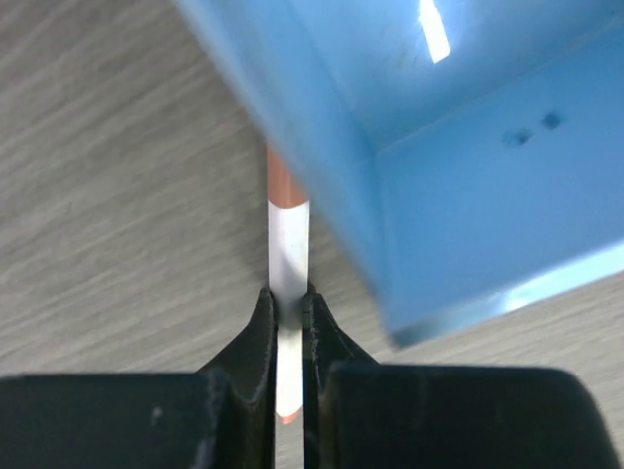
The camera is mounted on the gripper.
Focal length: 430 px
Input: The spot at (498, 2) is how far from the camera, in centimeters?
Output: The camera is 10.7 centimeters from the spot at (498, 2).
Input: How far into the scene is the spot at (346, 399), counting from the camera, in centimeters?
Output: Around 4.0 centimeters.
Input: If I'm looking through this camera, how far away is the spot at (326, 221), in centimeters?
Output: The camera is 13.9 centimeters from the spot at (326, 221).
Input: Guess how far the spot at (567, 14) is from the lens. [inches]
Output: Its depth is about 4.3 inches.
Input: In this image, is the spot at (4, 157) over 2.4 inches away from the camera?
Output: yep
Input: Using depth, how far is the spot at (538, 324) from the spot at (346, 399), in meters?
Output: About 0.140 meters, straight-line.
